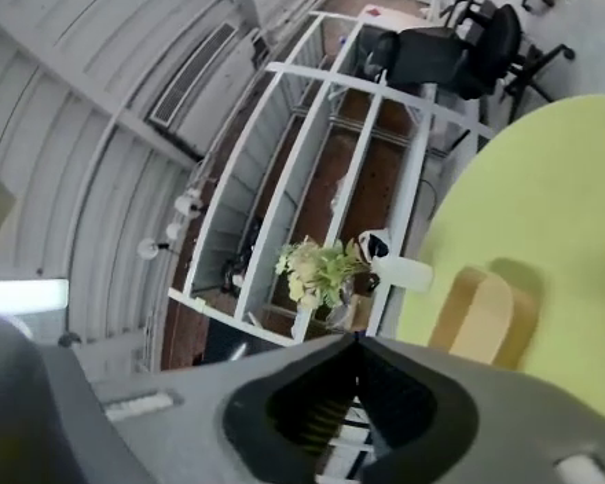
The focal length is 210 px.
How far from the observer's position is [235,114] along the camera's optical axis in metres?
2.31

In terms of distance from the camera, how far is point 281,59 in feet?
8.16

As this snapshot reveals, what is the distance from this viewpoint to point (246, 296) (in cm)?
144.6

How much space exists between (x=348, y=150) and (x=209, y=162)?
1.57m

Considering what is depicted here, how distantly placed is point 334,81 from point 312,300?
1840 mm

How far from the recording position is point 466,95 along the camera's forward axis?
0.95m

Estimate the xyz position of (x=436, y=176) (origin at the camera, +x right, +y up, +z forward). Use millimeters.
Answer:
(1399, 706, 1870)

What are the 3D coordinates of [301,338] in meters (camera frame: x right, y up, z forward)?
(-0.022, -0.654, 1.375)

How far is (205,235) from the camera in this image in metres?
1.54

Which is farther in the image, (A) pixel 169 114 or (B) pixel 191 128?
(B) pixel 191 128

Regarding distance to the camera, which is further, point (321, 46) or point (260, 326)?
point (321, 46)

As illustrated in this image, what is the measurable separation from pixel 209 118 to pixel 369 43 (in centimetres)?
204.6

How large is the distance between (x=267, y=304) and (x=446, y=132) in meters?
2.78

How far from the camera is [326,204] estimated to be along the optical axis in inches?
83.69

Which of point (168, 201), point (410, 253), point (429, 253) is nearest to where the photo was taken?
point (429, 253)

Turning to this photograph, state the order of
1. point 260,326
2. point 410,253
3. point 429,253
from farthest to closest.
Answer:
point 410,253
point 260,326
point 429,253

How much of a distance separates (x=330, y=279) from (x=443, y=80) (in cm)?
156.4

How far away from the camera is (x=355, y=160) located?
1403 millimetres

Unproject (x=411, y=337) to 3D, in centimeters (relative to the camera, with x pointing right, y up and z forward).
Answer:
(24.6, -22.9, 42.4)

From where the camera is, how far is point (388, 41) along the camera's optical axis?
109.5 cm

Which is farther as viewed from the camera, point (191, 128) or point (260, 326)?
point (191, 128)

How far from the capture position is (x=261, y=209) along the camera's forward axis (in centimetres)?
221.2

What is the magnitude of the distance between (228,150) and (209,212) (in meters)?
1.21
